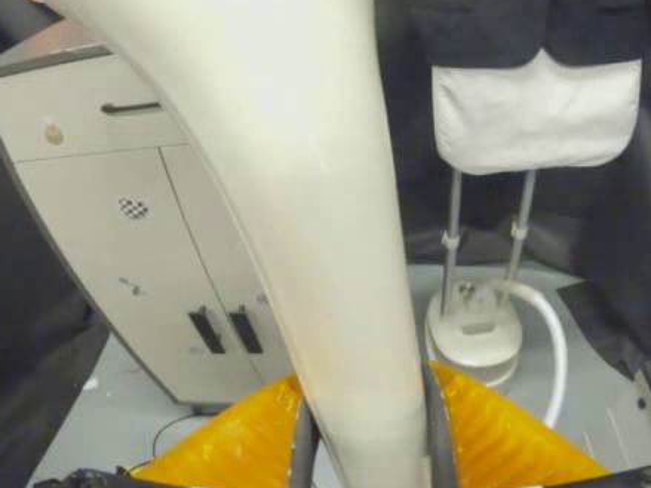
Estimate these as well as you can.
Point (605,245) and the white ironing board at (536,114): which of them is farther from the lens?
point (605,245)

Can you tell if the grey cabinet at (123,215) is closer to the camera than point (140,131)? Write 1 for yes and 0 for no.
0

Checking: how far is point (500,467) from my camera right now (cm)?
around 9.0 cm

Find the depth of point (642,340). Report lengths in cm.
around 100.3 cm

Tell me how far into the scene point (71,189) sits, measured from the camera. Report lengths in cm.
around 57.0 cm

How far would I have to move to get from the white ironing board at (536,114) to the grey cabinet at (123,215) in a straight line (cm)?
around 57.8 cm

